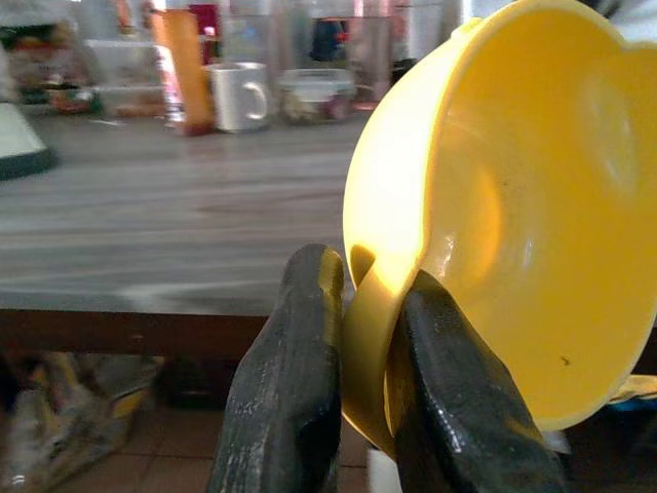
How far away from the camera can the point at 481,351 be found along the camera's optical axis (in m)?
0.064

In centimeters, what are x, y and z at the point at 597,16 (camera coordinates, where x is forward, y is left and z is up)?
(10.7, -6.9, 5.8)

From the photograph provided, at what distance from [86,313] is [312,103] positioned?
43.0cm

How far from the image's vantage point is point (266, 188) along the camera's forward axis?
40.7 centimetres

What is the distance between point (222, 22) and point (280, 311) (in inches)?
26.60

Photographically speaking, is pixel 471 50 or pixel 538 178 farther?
pixel 538 178

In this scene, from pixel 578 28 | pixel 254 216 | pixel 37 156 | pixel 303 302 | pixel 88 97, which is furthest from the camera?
pixel 88 97

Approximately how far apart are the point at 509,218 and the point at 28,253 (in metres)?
0.327

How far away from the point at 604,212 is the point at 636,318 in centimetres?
4.0

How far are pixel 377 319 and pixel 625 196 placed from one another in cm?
12.8

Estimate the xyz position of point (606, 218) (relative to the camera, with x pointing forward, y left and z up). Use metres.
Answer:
(0.155, -0.103, 0.009)

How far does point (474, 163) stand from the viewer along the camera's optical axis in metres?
0.160

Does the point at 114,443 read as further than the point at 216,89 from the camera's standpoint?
Yes

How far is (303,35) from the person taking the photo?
79.7 cm

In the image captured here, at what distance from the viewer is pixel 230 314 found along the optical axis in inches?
10.53

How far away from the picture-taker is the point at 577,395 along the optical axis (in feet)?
0.427

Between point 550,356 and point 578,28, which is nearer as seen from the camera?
point 578,28

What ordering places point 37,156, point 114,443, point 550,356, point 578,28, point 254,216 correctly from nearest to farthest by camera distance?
1. point 578,28
2. point 550,356
3. point 254,216
4. point 37,156
5. point 114,443

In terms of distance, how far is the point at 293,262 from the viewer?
3.35 inches

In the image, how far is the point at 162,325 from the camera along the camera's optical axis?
0.918 ft

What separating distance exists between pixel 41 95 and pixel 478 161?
89.4 cm

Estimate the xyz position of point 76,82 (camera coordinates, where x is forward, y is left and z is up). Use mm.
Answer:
(717, 438, 276)

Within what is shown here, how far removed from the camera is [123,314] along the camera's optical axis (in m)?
0.273
